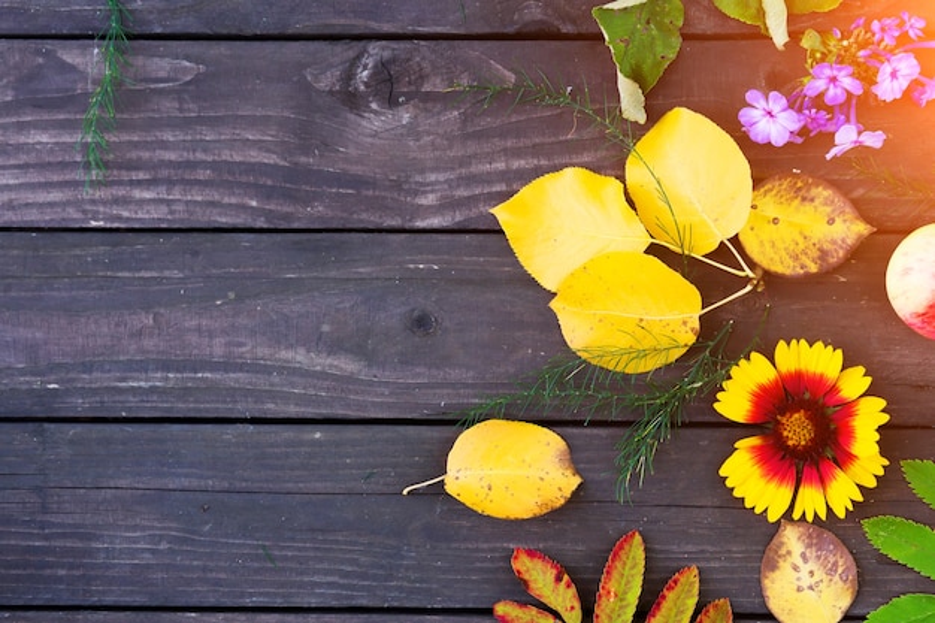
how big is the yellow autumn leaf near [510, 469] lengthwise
close to 0.07 m
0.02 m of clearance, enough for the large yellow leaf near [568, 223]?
Nope
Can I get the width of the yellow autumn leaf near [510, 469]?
My estimate is 0.04 m.
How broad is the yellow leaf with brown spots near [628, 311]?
That'd be about 0.05 m.
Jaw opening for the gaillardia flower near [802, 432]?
Somewhere near 0.07 m.
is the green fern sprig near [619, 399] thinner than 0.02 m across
Nope
